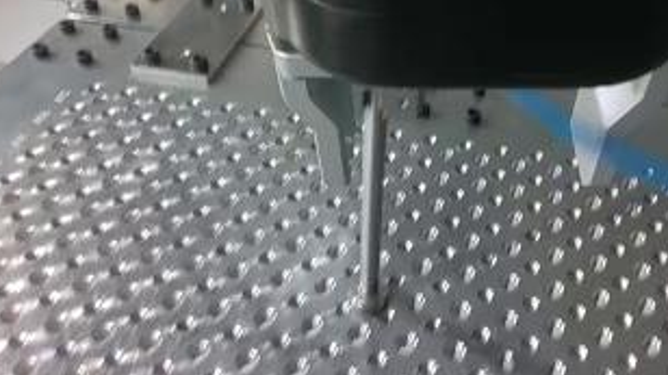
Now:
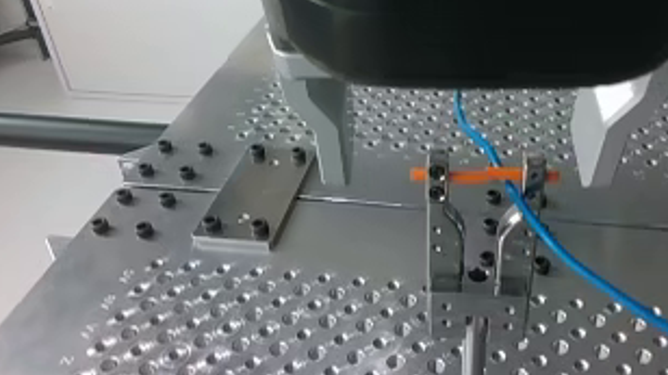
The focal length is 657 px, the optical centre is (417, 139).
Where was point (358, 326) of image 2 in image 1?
[288, 155]
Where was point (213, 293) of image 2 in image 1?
[147, 117]
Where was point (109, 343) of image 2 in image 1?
[37, 152]
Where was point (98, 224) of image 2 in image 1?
[38, 48]
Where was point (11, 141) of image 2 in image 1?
out of view
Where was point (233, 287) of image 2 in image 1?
[167, 113]
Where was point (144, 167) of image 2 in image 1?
[89, 3]
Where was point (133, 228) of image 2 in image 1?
[73, 55]
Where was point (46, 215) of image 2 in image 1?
hidden
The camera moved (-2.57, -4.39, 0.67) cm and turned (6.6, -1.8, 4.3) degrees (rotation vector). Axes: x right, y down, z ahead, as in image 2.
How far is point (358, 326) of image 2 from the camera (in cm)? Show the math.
In image 1: (288, 155)
Lens distortion: small
Corrected for the turn = (288, 155) rotated by (-6.6, 1.8, -4.3) degrees = (313, 240)
Parallax in y = 240 - 326 = -86 px
Pixels from centre = 240 - 139 = 101 px
Depth = (focal length · move down - pixels from centre · move ahead) / parallax = (657 · (-4.39) - 101 · 0.67) / (-86) = (-2884.23 - 67.67) / (-86) = -2951.9 / (-86) = 34.3 cm
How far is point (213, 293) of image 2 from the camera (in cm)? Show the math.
In image 1: (147, 117)
Lens distortion: small
Corrected for the turn = (147, 117) rotated by (-6.6, 1.8, -4.3) degrees = (172, 212)
Parallax in y = 212 - 293 = -81 px
Pixels from centre = 212 - 139 = 73 px
Depth = (focal length · move down - pixels from centre · move ahead) / parallax = (657 · (-4.39) - 73 · 0.67) / (-81) = (-2884.23 - 48.91) / (-81) = -2933.14 / (-81) = 36.2 cm
